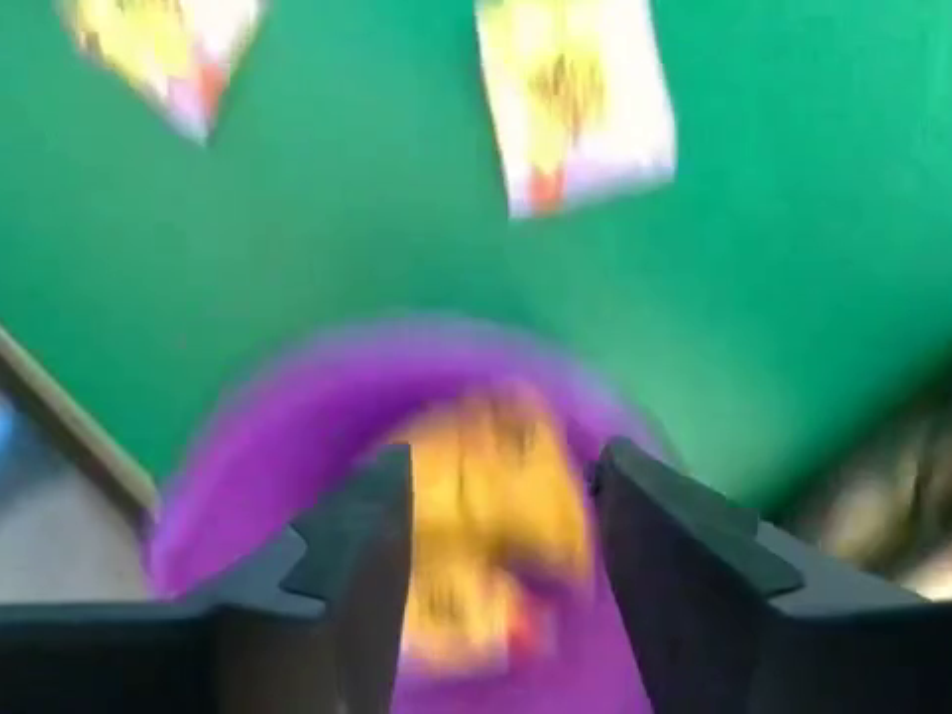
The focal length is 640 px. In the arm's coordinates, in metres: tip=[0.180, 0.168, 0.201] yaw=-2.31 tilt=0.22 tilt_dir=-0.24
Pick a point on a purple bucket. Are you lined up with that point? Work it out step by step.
Purple bucket: at (242, 476)
Where the gripper would land: (519, 322)
Offset right in the picture ≈ -0.094 m
Offset up in the picture ≈ -0.042 m
Picture right, in the arm's axes = (cos(yaw), sin(yaw)) = (cos(-2.31), sin(-2.31)) = (-0.674, -0.739)
Picture up, in the arm's axes = (-sin(yaw), cos(yaw)) = (0.739, -0.674)
Move = offset right × picture right + offset up × picture up = -0.094 × (-0.674, -0.739) + (-0.042) × (0.739, -0.674) = (0.032, 0.098) m
New position = tip + move = (0.180, 0.168) + (0.032, 0.098) = (0.212, 0.266) m
Length of the move = √(0.032² + 0.098²) = 0.103 m
Lined up (within 0.02 m)? 0.103 ≥ 0.02, so no
